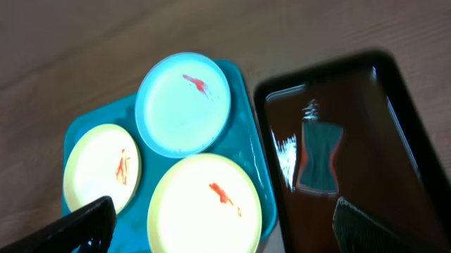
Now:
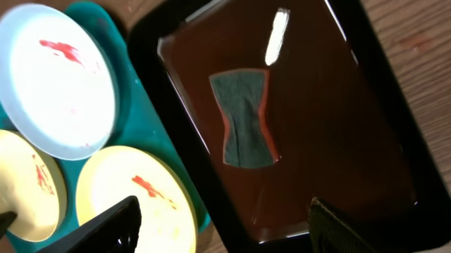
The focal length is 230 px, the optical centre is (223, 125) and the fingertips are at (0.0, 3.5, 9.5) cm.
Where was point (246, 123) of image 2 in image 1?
[324, 158]
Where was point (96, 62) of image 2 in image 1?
[218, 96]
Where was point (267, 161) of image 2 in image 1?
[331, 189]
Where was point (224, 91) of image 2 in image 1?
[311, 134]
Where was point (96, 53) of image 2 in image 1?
[221, 90]
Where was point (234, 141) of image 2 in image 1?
[311, 169]
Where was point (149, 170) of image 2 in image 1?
[228, 180]
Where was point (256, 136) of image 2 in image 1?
[328, 170]
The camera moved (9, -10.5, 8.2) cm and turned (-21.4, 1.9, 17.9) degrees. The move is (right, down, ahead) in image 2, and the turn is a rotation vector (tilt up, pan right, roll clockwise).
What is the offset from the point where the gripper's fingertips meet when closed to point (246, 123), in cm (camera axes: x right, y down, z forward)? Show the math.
Match in image 1: (324, 158)
Lens distortion: small
With the camera's turn undone = (324, 158) rotated by (21.4, -1.9, -17.9) degrees = (311, 39)
Shift in y = 39 - 123 = -84 px
Pixels from centre = 39 - 125 = -86 px
Depth = (focal length * move down - pixels from centre * move ahead) / shift = (230 * (-10.5) - (-86) * 8.2) / (-84) = (-2415 - (-705.2)) / (-84) = -1709.8 / (-84) = 20.4 cm
Right of the camera = (x - centre x) * depth / focal length = (246 - 223) * 20.4 / 230 = 2.0 cm
Down from the camera = (y - centre y) * depth / focal length = (123 - 125) * 20.4 / 230 = -0.2 cm
Offset = (right, down, depth) - fingertips = (2.0, -0.2, 20.4) - (0.0, 3.5, 9.5) = (2.0, -3.7, 10.9) cm
Between the fingers? no
